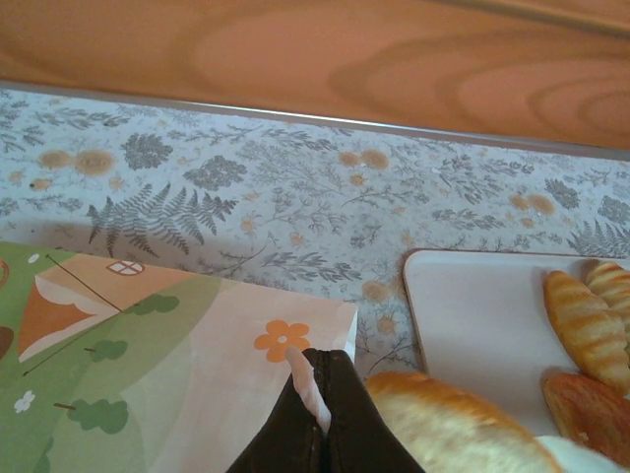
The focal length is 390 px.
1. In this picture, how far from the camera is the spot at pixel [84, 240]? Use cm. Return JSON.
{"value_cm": 38.1}
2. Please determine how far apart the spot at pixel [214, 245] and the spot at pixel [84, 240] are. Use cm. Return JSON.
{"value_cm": 12.7}
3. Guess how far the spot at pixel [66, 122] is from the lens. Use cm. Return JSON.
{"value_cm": 46.3}
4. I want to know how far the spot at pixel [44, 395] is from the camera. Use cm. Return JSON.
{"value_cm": 20.1}
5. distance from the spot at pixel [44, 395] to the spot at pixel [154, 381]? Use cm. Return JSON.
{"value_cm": 5.6}
